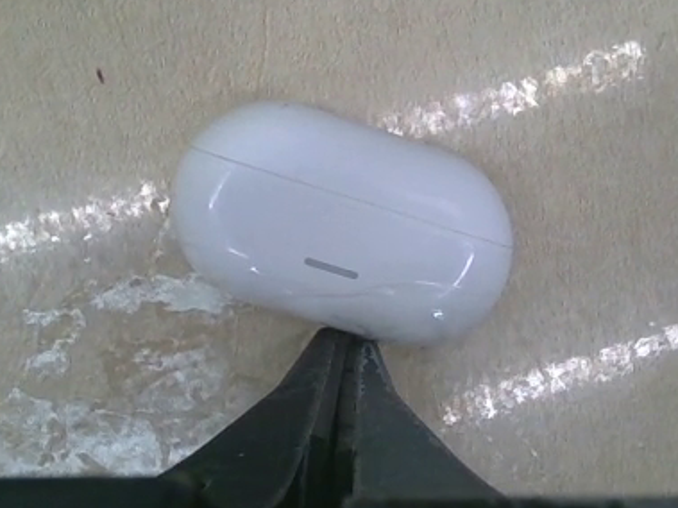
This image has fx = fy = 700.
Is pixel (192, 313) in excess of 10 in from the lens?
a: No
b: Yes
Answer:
a
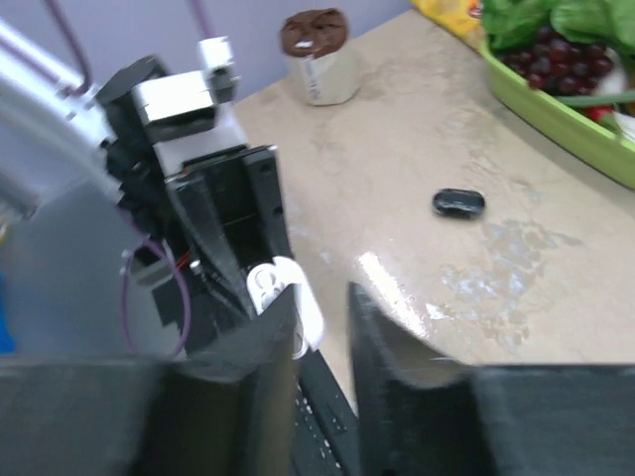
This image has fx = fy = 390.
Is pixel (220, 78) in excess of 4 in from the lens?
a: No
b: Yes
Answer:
b
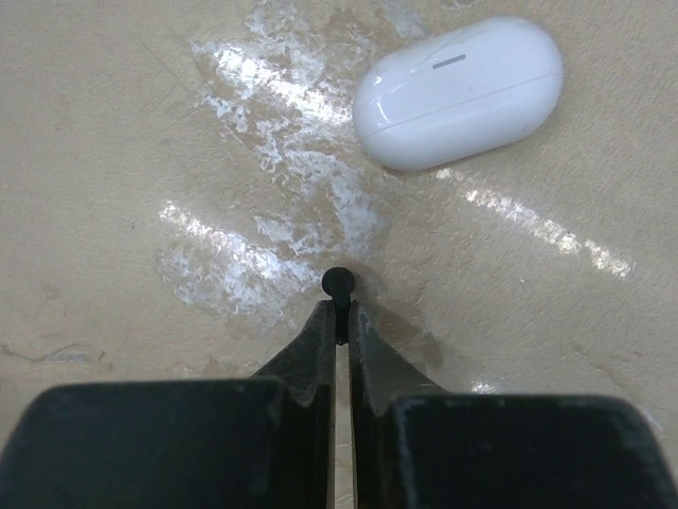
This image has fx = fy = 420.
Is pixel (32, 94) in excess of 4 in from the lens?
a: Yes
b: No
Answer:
a
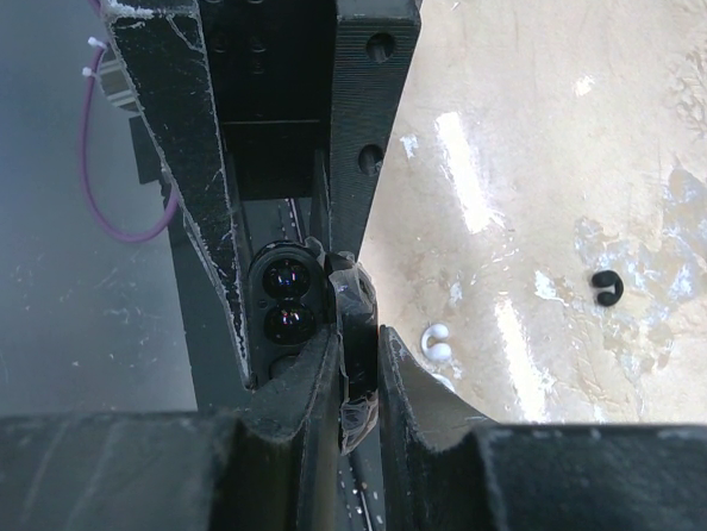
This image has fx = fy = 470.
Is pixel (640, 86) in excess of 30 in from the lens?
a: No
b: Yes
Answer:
a
